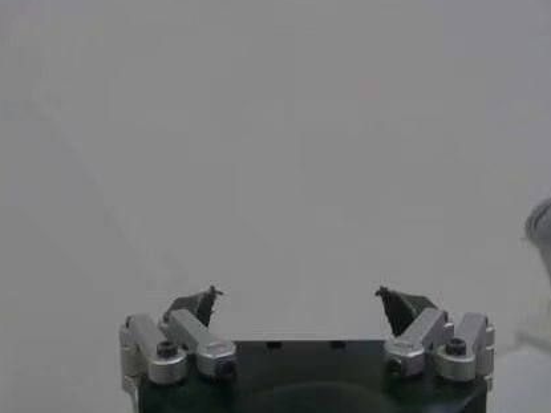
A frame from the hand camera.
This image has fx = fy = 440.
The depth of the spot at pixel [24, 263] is 53.3cm.
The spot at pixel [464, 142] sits 52.5cm from the camera.
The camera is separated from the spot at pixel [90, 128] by 51.5cm.
